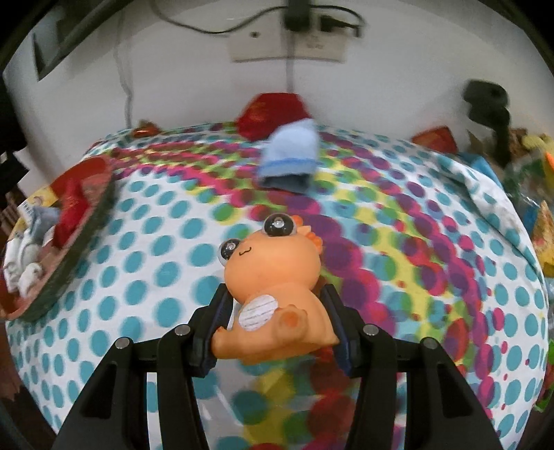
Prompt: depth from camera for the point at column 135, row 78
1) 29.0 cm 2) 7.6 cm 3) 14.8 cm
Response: 1

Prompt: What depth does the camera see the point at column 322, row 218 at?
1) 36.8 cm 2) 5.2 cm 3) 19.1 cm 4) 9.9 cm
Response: 3

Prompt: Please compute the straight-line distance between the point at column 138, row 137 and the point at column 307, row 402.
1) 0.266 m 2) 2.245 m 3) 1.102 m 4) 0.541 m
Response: 4

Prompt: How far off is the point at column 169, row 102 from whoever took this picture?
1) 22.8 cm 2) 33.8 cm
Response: 2

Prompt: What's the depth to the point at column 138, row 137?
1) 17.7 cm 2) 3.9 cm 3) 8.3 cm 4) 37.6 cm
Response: 4

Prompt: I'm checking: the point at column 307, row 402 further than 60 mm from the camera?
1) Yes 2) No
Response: 1

